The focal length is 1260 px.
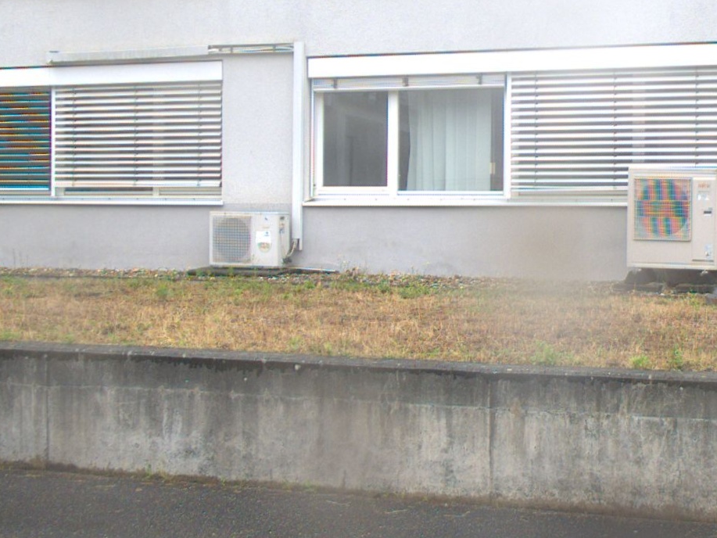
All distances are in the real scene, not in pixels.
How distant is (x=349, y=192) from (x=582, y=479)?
703 centimetres

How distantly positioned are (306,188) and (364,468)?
6510mm

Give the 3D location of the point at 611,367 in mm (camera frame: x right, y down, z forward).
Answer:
(1317, 490, 6514)

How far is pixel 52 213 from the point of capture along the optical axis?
14236 mm

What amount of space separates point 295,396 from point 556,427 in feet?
4.78

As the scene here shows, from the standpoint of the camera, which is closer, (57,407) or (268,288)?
(57,407)

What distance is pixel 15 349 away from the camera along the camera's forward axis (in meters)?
7.68

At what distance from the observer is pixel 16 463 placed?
7.64 meters

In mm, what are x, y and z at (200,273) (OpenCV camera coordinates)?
(-1550, 37, 12842)

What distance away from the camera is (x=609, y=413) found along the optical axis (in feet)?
20.2

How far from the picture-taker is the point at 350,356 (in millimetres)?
7116

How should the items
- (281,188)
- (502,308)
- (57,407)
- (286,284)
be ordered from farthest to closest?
(281,188)
(286,284)
(502,308)
(57,407)

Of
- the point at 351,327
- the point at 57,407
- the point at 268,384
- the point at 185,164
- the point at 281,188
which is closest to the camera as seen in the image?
the point at 268,384

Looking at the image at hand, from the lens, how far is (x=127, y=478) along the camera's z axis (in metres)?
7.29

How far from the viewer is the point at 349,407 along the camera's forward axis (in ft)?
22.2

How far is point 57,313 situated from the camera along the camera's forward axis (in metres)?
9.84

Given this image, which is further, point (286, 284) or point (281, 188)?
point (281, 188)

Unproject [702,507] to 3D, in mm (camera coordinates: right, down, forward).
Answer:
(1650, 1095, 5968)

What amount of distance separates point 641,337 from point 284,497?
90.3 inches

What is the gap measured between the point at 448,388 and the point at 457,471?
411 millimetres

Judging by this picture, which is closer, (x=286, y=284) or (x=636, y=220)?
(x=636, y=220)

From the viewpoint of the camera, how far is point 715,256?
10801 mm

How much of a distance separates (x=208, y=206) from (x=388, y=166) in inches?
98.5
